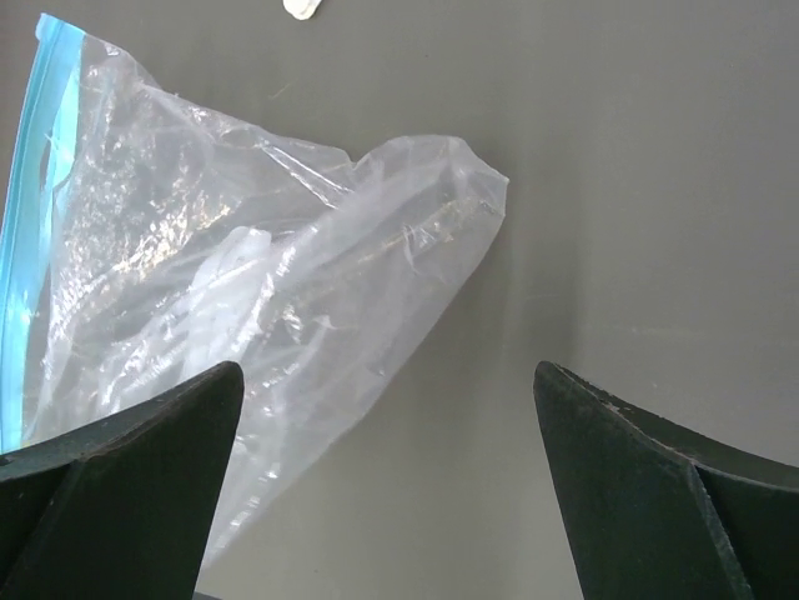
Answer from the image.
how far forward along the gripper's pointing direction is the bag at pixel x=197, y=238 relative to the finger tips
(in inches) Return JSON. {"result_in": 4.7}
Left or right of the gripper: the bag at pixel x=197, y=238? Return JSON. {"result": "left"}
